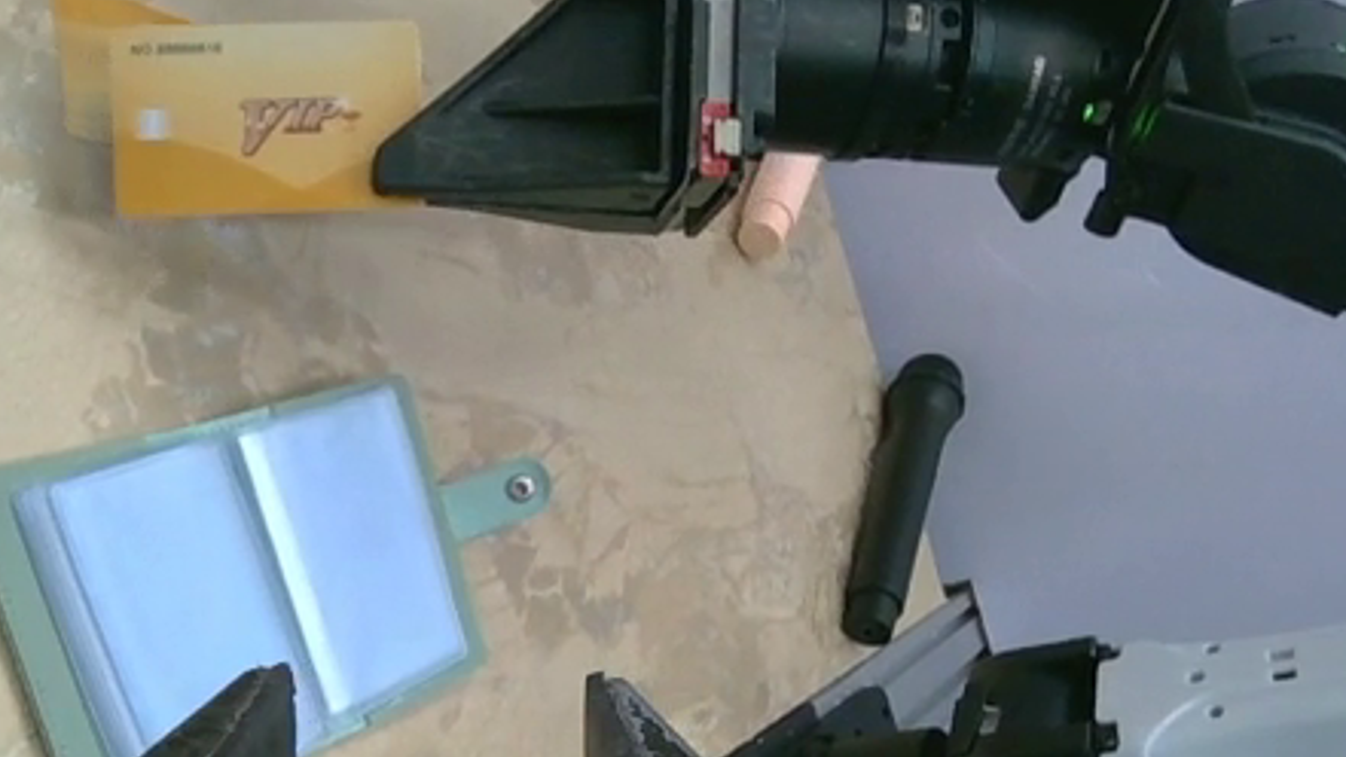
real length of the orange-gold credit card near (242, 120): 8cm
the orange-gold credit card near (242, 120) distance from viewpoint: 32cm
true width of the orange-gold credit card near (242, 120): 5cm
